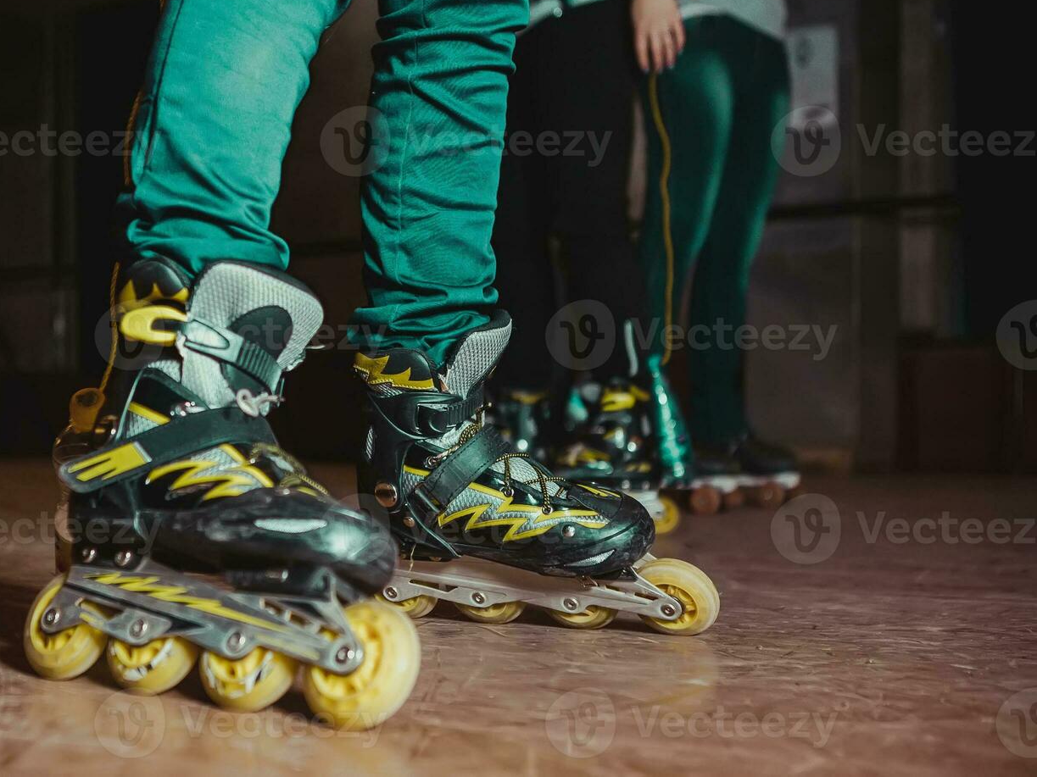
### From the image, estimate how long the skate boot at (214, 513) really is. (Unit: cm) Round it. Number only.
34

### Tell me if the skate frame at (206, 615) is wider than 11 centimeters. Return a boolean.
False

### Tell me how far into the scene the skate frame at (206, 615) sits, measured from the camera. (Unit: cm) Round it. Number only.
89

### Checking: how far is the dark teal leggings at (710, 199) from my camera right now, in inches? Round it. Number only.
79

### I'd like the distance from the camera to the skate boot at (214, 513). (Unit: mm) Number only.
906

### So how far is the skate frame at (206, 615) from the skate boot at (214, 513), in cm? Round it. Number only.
7

